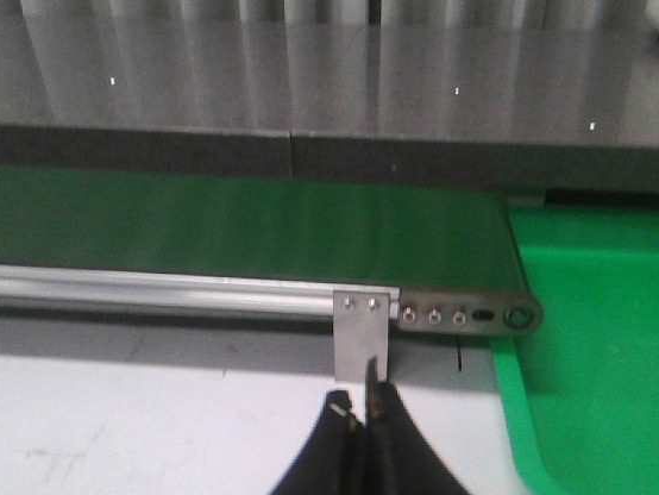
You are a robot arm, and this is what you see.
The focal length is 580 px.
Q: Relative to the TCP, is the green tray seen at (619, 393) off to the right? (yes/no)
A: yes
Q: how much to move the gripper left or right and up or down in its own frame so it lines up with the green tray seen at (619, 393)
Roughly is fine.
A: right 16 cm, down 13 cm
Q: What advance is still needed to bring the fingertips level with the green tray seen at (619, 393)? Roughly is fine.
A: 22 cm
